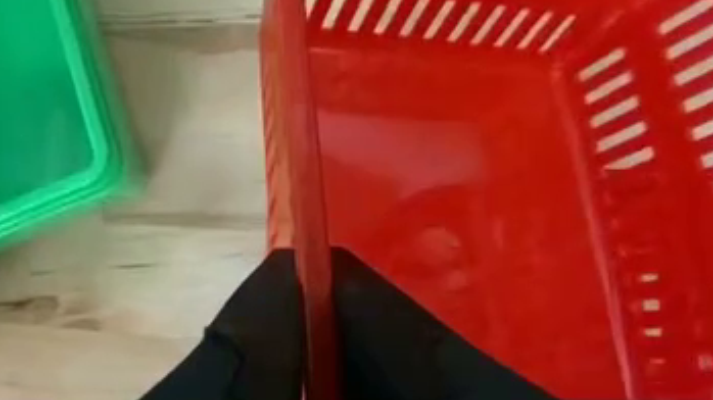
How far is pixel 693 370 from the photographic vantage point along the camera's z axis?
0.174 m

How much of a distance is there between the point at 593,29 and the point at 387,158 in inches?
2.79

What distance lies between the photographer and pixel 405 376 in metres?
0.067

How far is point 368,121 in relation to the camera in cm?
18.9

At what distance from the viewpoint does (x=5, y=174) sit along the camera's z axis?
26.4 cm

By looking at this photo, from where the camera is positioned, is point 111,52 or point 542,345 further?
point 111,52

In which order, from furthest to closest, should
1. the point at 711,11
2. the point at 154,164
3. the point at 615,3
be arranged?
the point at 154,164 > the point at 615,3 > the point at 711,11

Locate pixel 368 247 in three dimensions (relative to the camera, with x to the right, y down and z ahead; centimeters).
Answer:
(0.2, 1.2, 17.7)

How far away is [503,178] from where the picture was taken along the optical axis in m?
0.195

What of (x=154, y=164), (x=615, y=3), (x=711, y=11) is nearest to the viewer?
(x=711, y=11)

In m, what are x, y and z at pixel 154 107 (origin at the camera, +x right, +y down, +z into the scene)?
(-0.087, -0.040, 0.275)

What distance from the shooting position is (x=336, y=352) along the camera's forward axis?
3.39 inches

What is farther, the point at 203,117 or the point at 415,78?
the point at 203,117

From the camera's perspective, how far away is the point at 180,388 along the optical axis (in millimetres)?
61

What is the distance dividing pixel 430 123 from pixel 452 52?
24 mm

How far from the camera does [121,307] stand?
0.857 ft

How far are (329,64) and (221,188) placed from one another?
3.71 inches

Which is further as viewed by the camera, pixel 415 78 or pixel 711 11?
pixel 415 78

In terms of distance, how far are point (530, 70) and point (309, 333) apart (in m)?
0.145

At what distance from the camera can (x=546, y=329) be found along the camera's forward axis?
0.185 metres

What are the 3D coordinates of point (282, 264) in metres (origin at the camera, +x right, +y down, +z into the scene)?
(-0.011, 0.009, 0.097)

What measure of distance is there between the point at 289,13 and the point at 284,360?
0.225ft

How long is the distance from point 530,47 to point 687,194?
6.0 centimetres
